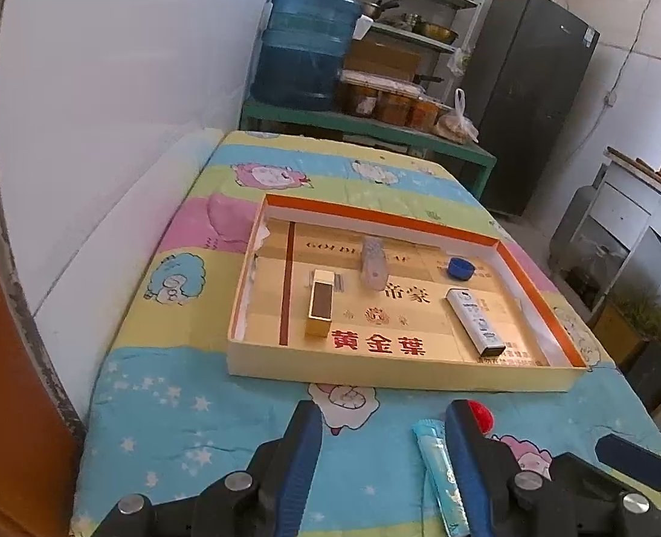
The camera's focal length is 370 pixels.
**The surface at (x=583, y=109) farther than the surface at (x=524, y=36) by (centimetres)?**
Approximately 28.0 cm

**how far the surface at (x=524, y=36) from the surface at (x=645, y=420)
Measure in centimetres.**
Approximately 209.6 cm

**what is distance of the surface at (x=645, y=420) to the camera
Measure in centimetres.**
Approximately 25.9 cm

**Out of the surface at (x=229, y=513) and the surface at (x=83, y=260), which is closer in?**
The surface at (x=229, y=513)

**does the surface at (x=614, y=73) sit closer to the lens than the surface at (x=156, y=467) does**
No

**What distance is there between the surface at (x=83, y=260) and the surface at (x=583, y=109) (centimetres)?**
Approximately 263.2 cm

